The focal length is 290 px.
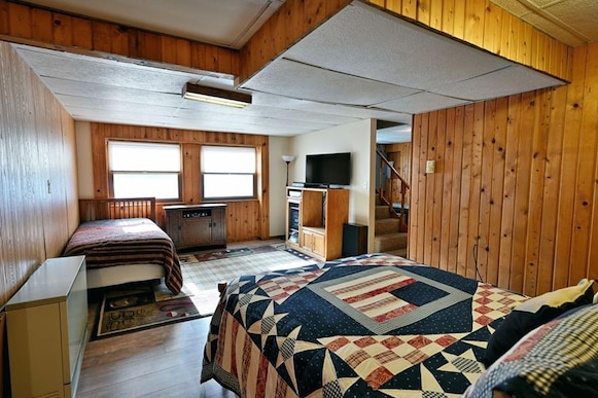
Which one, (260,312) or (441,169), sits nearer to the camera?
(260,312)

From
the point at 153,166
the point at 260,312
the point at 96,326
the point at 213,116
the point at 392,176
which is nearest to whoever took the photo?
the point at 260,312

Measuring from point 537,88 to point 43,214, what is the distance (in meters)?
4.39

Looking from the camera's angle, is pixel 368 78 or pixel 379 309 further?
pixel 368 78

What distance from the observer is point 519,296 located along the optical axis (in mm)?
1588

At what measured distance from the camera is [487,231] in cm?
289

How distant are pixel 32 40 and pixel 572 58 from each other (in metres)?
3.69

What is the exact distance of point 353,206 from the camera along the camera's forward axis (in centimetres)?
489

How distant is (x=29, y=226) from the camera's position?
2140 millimetres

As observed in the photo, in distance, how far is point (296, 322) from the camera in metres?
1.29

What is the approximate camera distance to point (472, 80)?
2.27 metres

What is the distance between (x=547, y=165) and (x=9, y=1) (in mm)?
3867

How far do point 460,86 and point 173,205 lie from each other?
4932mm

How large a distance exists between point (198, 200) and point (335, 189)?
283 cm

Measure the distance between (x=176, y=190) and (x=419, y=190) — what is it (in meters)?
4.39

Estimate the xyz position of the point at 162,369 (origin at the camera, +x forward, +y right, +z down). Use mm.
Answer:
(2138, -1010, 1258)

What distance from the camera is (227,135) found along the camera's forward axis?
5953mm

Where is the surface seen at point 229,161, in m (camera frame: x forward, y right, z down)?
(6.16, -1.49, -0.79)

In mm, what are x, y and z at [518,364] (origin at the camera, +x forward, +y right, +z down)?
(555, 415, 313)

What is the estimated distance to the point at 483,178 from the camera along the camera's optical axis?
9.57 ft

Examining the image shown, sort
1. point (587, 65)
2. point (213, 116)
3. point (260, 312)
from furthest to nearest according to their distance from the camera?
point (213, 116) → point (587, 65) → point (260, 312)

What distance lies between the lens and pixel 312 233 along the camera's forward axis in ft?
16.4

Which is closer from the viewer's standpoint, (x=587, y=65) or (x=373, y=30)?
(x=373, y=30)
